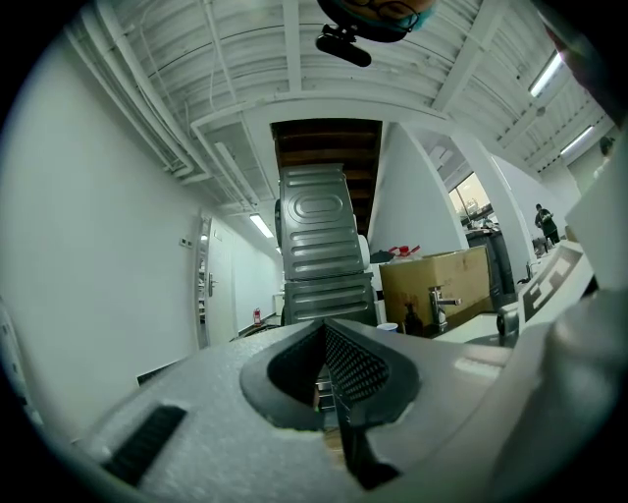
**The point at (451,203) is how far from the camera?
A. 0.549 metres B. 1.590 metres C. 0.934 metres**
C.

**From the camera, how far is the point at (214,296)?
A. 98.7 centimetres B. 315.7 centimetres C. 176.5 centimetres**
C.

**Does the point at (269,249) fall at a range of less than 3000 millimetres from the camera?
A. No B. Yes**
A.

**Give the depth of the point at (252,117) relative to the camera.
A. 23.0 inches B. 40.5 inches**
B.

